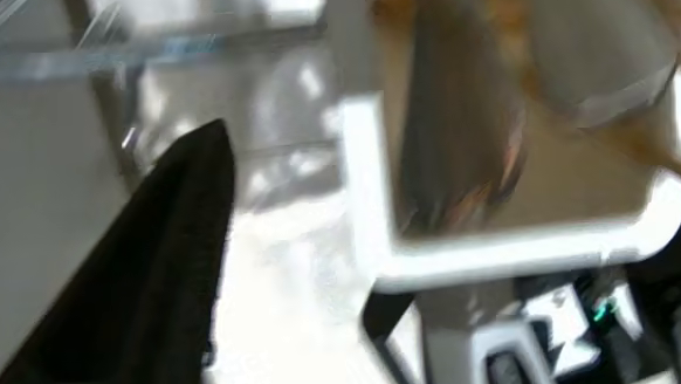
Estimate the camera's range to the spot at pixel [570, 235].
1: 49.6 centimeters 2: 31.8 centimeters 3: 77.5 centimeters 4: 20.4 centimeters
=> 4
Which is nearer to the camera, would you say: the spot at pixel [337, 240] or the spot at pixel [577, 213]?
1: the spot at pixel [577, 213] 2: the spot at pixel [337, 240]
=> 1
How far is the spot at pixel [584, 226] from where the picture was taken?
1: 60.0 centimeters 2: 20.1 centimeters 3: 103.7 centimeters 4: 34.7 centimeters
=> 2
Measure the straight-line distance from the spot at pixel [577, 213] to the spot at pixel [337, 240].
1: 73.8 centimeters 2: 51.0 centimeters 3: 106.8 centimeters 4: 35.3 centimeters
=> 1
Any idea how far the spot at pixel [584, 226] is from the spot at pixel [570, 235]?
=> 0.5 centimeters
